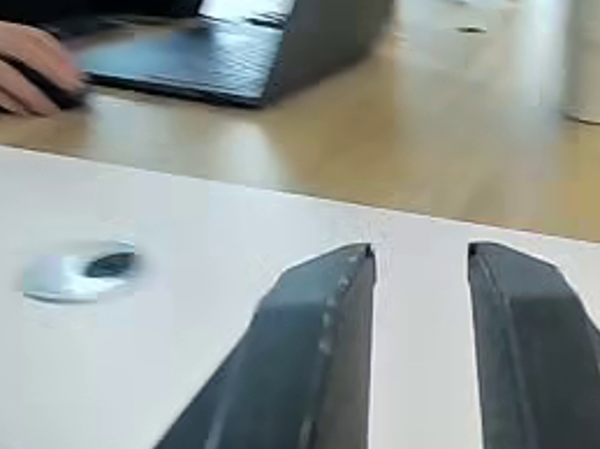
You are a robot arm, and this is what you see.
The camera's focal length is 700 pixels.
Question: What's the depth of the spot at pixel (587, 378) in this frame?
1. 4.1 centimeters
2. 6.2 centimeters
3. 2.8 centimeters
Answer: 2. 6.2 centimeters

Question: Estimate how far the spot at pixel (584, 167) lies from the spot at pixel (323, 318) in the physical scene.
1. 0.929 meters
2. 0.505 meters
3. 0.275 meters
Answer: 2. 0.505 meters

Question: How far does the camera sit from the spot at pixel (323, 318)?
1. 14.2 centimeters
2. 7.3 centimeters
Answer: 2. 7.3 centimeters

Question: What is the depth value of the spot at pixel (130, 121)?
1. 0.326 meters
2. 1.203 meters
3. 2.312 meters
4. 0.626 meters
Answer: 4. 0.626 meters

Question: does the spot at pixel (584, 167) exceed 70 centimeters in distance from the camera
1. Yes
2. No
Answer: 2. No

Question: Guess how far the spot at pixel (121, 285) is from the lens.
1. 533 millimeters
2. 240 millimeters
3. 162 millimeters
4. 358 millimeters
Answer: 4. 358 millimeters

